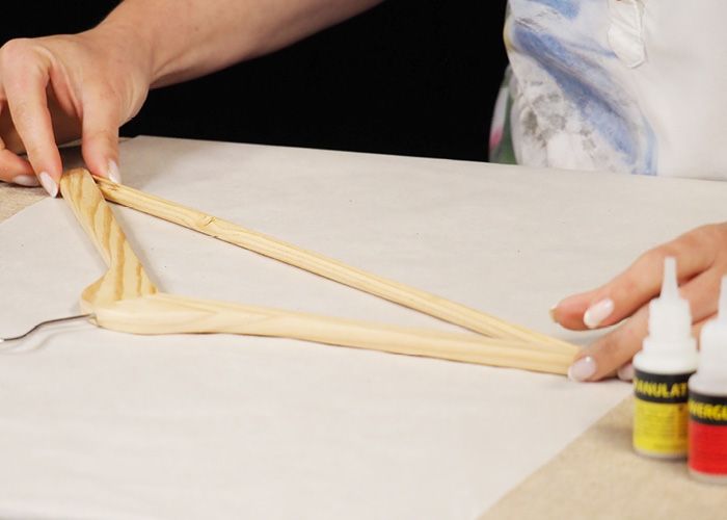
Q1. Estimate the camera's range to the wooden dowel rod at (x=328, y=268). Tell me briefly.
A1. Somewhere near 1.36 meters.

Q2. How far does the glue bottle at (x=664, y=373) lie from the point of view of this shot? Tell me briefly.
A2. It's about 1.06 meters away.

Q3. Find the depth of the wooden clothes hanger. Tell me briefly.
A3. Looks like 1.27 meters.

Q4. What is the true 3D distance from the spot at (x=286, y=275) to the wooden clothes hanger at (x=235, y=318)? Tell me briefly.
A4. I get 0.11 meters.

